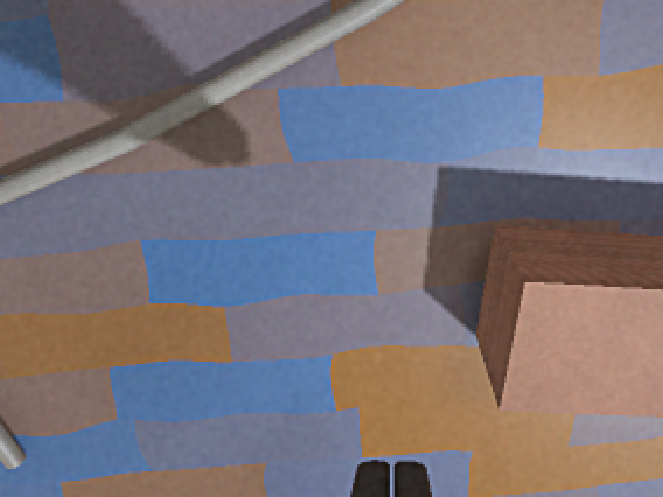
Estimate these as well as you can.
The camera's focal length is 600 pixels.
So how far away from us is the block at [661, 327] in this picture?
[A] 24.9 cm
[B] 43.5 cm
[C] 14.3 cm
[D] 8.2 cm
C
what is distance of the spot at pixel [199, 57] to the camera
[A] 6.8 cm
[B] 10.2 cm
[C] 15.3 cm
C
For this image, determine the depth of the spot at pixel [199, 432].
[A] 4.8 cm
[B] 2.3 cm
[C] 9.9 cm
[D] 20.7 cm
D
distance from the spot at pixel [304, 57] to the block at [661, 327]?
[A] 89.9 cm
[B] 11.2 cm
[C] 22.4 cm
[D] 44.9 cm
B
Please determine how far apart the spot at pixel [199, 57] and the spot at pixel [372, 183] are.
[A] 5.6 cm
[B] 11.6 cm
A
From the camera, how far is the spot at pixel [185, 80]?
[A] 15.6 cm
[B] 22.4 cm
A
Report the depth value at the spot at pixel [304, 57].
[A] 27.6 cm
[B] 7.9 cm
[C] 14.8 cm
C
